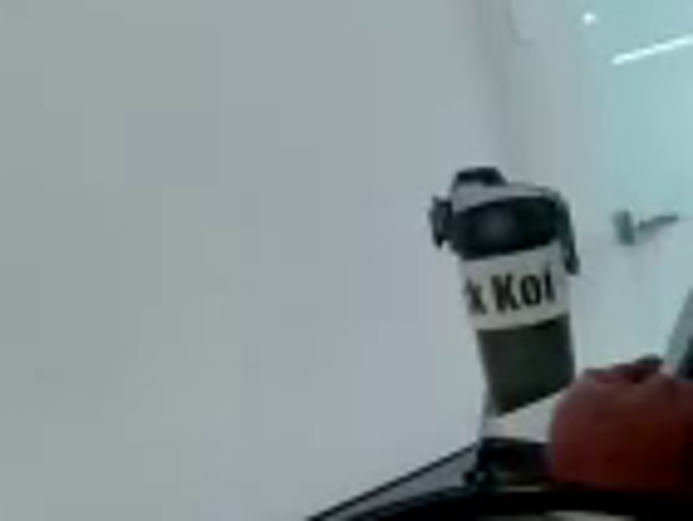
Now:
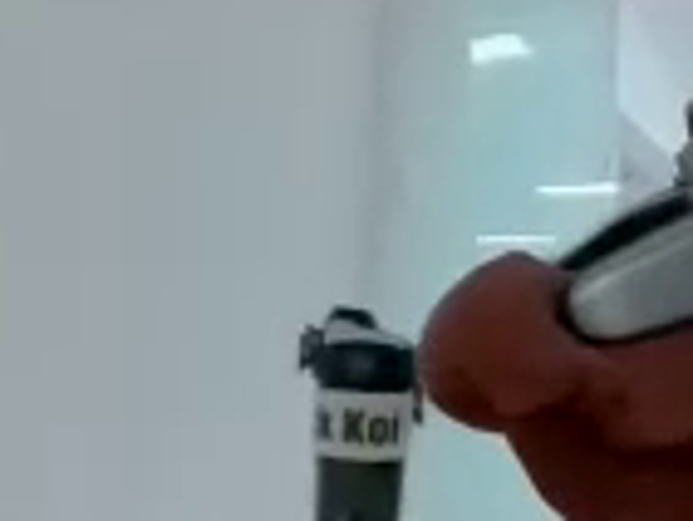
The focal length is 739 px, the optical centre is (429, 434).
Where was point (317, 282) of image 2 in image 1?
[440, 146]
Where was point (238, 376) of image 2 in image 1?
[398, 264]
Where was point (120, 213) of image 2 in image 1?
[237, 138]
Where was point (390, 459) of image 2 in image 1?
[551, 318]
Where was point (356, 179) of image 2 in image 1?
[465, 33]
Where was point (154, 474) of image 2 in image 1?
[339, 380]
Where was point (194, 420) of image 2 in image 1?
[365, 318]
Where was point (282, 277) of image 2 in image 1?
[416, 154]
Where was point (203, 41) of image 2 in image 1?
out of view
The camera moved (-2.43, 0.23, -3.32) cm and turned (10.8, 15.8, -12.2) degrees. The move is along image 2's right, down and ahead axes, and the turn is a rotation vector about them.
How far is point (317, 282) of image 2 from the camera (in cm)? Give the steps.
In image 1: (440, 146)
Lens distortion: too large to triangulate
Depth by eye ≈ 134.3 cm
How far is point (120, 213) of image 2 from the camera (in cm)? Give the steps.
In image 1: (237, 138)
Lens distortion: too large to triangulate
Depth by eye ≈ 101.9 cm
